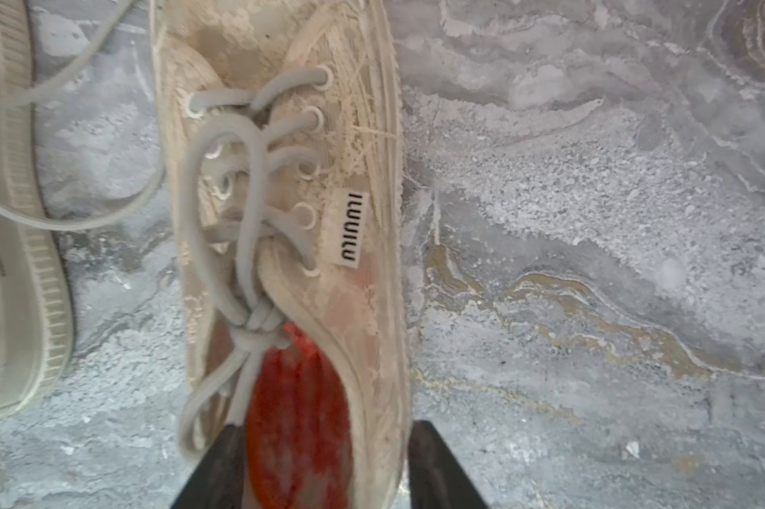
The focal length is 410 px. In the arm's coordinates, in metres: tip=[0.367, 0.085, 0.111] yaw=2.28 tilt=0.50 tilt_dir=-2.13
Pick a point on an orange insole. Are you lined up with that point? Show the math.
Orange insole: pixel (313, 498)
Spot straight below the gripper: (345, 400)
Error right in the picture ~ -0.010 m
Error up in the picture ~ -0.027 m
Picture right, in the arm's axes = (cos(yaw), sin(yaw)) = (cos(2.28), sin(2.28)) = (-0.651, 0.759)
Picture up, in the arm's axes = (-sin(yaw), cos(yaw)) = (-0.759, -0.651)
Move = error right * picture right + error up * picture up = -0.010 * (-0.651, 0.759) + (-0.027) * (-0.759, -0.651) = (0.027, 0.010) m
Target = tip + move = (0.367, 0.085) + (0.027, 0.010) = (0.394, 0.095) m
Distance to move = sqrt(0.027**2 + 0.010**2) = 0.029 m
Lined up (within 0.02 m)? 0.029 >= 0.02, so no
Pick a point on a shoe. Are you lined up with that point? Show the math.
Shoe: pixel (273, 50)
Spot straight below the gripper: (345, 400)
Error right in the picture ~ -0.032 m
Error up in the picture ~ 0.106 m
Picture right, in the arm's axes = (cos(yaw), sin(yaw)) = (cos(2.28), sin(2.28)) = (-0.651, 0.759)
Picture up, in the arm's axes = (-sin(yaw), cos(yaw)) = (-0.759, -0.651)
Move = error right * picture right + error up * picture up = -0.032 * (-0.651, 0.759) + 0.106 * (-0.759, -0.651) = (-0.060, -0.093) m
Target = tip + move = (0.367, 0.085) + (-0.060, -0.093) = (0.307, -0.008) m
Distance to move = sqrt((-0.060)**2 + (-0.093)**2) = 0.111 m
Lined up (within 0.02 m)? 0.111 >= 0.02, so no
